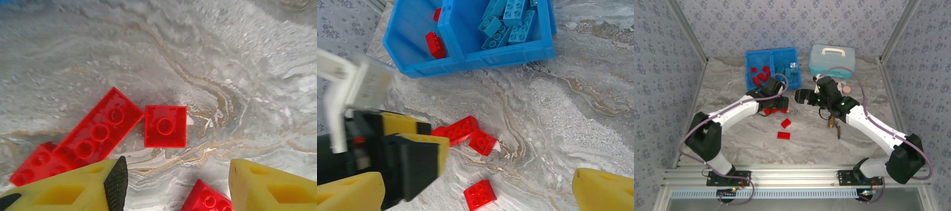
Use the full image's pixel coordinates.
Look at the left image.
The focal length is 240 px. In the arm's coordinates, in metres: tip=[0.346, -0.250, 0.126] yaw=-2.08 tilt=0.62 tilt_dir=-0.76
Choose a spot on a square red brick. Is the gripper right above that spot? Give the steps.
Square red brick: at (165, 127)
Spot straight below the gripper: (156, 148)
Gap right in the picture ≈ 0.007 m
Gap up in the picture ≈ 0.016 m
Picture right, in the arm's axes = (cos(yaw), sin(yaw)) = (cos(-2.08), sin(-2.08)) = (-0.487, -0.873)
Picture up, in the arm's axes = (-sin(yaw), cos(yaw)) = (0.873, -0.487)
Move = gap right × picture right + gap up × picture up = 0.007 × (-0.487, -0.873) + 0.016 × (0.873, -0.487) = (0.011, -0.014) m
Target = tip + move = (0.346, -0.250) + (0.011, -0.014) = (0.357, -0.264) m
Distance to move = √(0.011² + (-0.014)²) = 0.018 m
Lined up (within 0.02 m)? 0.018 < 0.02, so yes
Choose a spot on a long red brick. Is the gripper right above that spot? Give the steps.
Long red brick: at (99, 131)
Spot straight below the gripper: (156, 148)
Gap right in the picture ≈ -0.043 m
Gap up in the picture ≈ 0.013 m
Picture right, in the arm's axes = (cos(yaw), sin(yaw)) = (cos(-2.08), sin(-2.08)) = (-0.487, -0.873)
Picture up, in the arm's axes = (-sin(yaw), cos(yaw)) = (0.873, -0.487)
Move = gap right × picture right + gap up × picture up = -0.043 × (-0.487, -0.873) + 0.013 × (0.873, -0.487) = (0.032, 0.031) m
Target = tip + move = (0.346, -0.250) + (0.032, 0.031) = (0.378, -0.219) m
Distance to move = √(0.032² + 0.031²) = 0.045 m
Lined up (within 0.02 m)? 0.045 ≥ 0.02, so no
